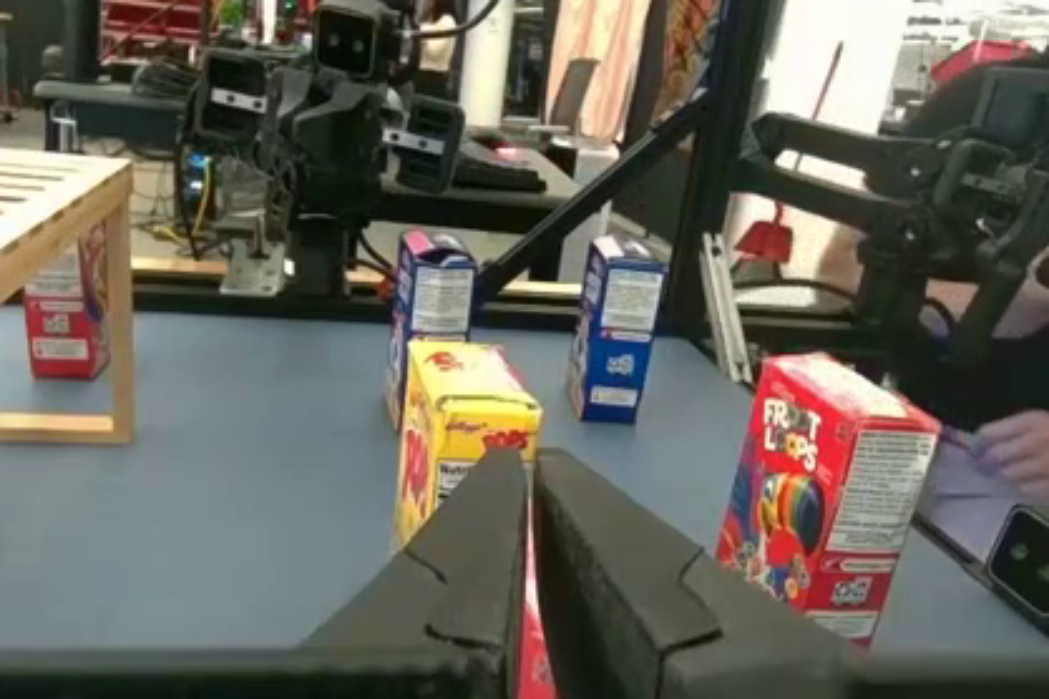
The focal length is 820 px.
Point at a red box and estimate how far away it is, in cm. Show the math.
Location: (836, 456)
Opposite edges: (741, 466), (909, 521)
Size in pixels = sqrt((909 - 741)^2 + (521 - 466)^2) = 177 px
True size ≈ 7.9 cm
Distance = focal length * true size / size in pixels = 820 * 7.9 / 177 = 36.6 cm
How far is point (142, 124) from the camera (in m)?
1.256
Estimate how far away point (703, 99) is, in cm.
76.0
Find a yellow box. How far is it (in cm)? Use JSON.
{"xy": [474, 411], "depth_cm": 30.5}
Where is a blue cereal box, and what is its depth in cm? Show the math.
Location: (607, 373)
Opposite edges: (599, 419), (631, 241)
Size in pixels = sqrt((631 - 599)^2 + (419 - 241)^2) = 181 px
True size ≈ 13.4 cm
Distance = focal length * true size / size in pixels = 820 * 13.4 / 181 = 60.7 cm
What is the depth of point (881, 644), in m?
0.401
